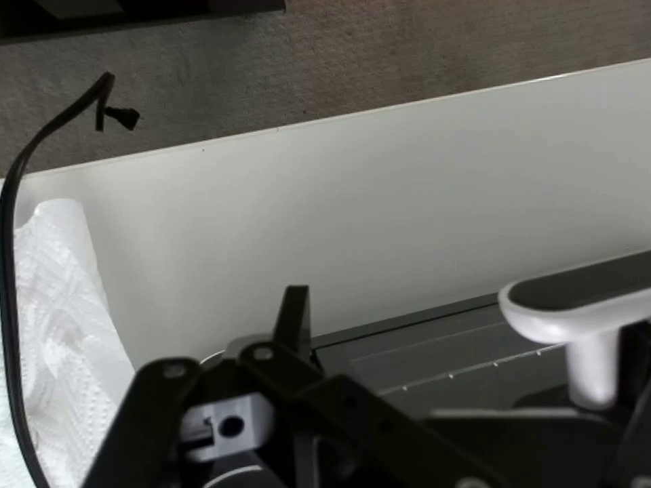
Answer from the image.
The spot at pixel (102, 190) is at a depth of 28.5 cm.
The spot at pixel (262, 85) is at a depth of 101.3 cm.
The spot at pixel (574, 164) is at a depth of 32.9 cm.
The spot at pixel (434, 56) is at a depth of 105.3 cm.
